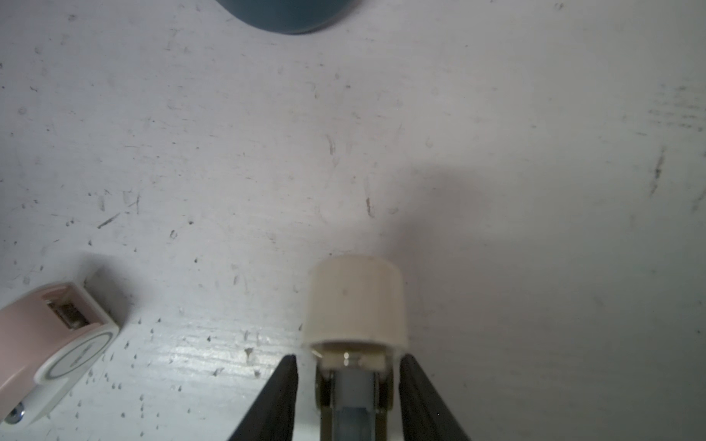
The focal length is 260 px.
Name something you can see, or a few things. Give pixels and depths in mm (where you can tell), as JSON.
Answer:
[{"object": "cream mini stapler", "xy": [355, 301], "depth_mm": 49}, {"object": "pink mini stapler", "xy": [31, 345]}]

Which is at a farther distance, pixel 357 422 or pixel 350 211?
pixel 350 211

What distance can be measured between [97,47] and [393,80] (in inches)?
5.58

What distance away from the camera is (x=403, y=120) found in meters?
0.118

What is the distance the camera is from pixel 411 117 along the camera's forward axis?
0.118 m

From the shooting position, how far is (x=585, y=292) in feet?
0.373

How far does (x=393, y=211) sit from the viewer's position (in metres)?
0.116

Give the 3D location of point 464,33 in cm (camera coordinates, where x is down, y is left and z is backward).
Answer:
(-8.1, -5.1, -12.0)

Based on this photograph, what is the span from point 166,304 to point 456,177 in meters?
0.141

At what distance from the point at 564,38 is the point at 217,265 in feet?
0.606

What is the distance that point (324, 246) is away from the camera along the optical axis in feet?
0.380

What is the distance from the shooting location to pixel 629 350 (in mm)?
112

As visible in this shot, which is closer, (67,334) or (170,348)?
(67,334)

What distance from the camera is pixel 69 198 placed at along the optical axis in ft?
0.387

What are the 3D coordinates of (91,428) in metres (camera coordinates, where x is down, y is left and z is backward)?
(0.087, 0.117, -0.113)

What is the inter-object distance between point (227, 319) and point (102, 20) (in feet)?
0.479

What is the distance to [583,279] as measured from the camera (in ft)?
0.374
